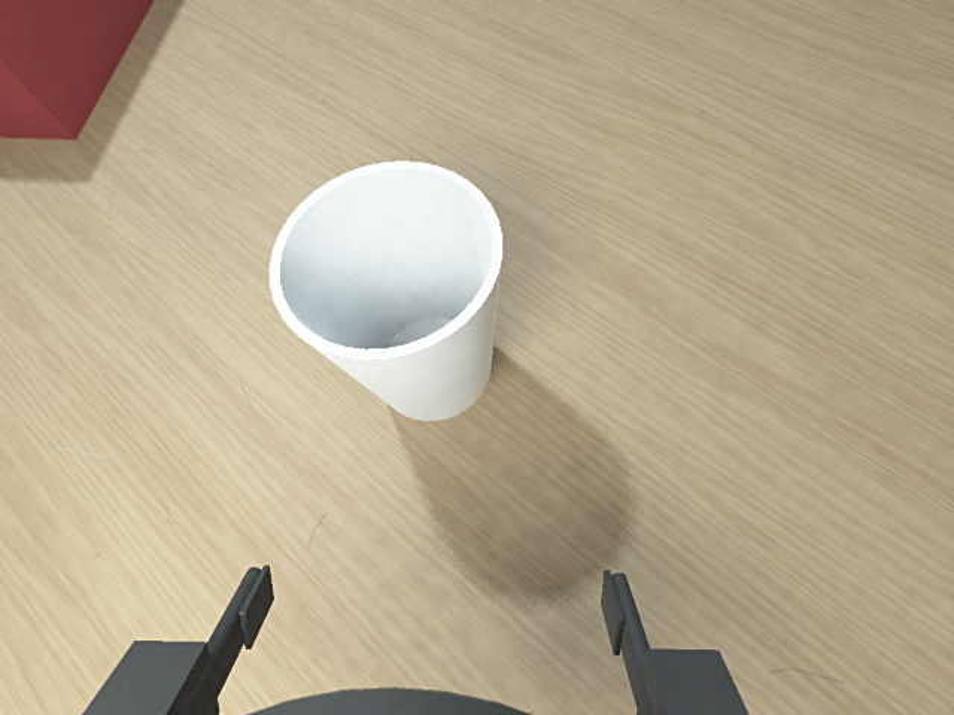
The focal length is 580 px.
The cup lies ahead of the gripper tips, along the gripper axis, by 11.7 cm.
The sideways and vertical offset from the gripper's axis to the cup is 2.4 cm to the left and 4.8 cm up.
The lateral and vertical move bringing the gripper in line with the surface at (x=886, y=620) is 14.6 cm to the right and 5.0 cm down.
